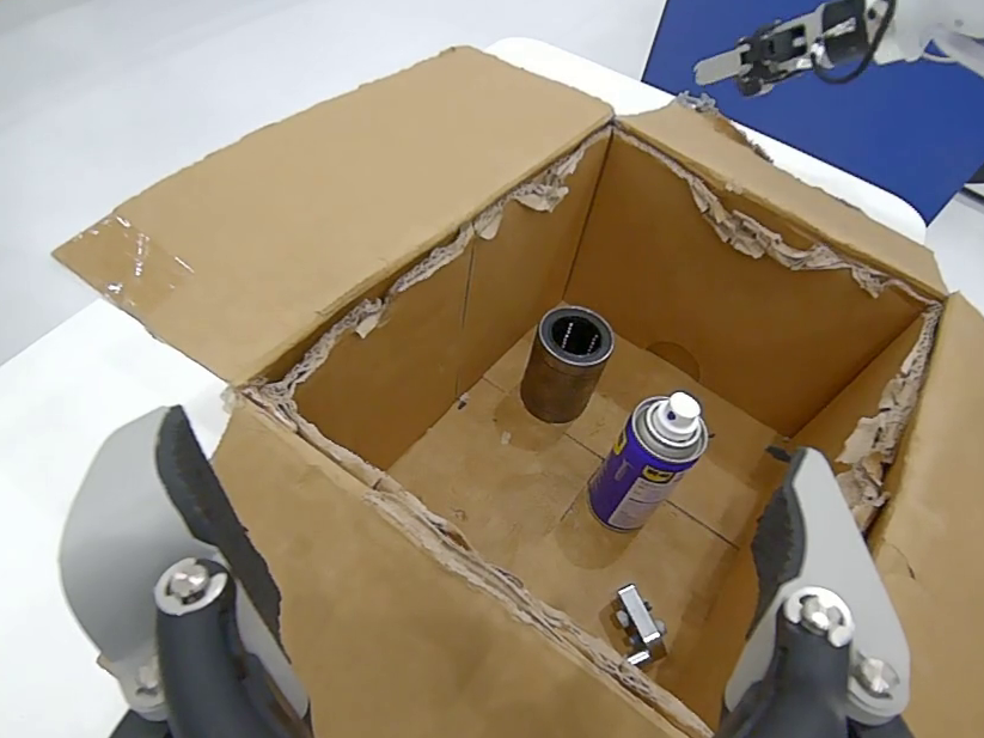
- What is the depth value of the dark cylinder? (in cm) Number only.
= 36.0
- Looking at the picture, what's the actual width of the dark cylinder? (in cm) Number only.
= 4.9
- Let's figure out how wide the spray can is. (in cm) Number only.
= 4.0
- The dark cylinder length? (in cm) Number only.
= 8.3
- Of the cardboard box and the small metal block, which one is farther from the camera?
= cardboard box
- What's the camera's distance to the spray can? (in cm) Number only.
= 31.4
